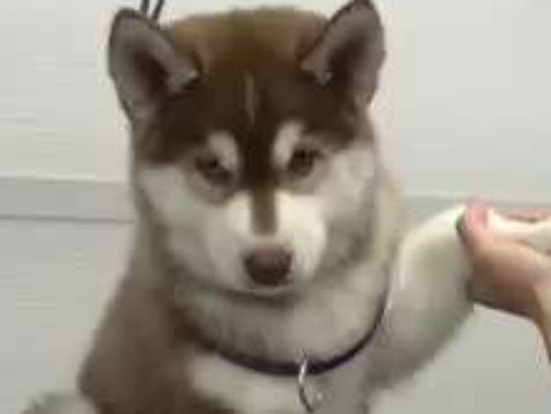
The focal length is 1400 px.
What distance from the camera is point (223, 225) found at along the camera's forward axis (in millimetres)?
929

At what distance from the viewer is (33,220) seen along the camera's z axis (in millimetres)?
1421

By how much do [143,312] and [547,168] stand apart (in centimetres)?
76

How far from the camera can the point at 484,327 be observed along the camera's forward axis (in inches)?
64.5

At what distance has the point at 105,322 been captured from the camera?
1106 millimetres

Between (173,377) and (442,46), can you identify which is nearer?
(173,377)

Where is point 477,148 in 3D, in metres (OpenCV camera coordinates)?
(0.23, -0.07, 1.61)

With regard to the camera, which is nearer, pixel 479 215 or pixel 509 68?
pixel 479 215

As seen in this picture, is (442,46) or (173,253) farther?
(442,46)

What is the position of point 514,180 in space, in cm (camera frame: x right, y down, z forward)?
(28, -3, 163)

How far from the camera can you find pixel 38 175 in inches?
55.8

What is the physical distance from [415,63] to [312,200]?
2.15ft

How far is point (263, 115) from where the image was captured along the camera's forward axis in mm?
942

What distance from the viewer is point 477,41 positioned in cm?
160

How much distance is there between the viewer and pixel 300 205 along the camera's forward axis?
94cm

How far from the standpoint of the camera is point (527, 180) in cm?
164

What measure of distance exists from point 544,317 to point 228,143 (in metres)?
0.24

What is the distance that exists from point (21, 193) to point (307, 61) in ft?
1.70

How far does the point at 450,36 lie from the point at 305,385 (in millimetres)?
714

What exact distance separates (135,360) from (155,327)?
0.11ft

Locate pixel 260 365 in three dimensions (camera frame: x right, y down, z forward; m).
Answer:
(-0.01, 0.11, 0.96)
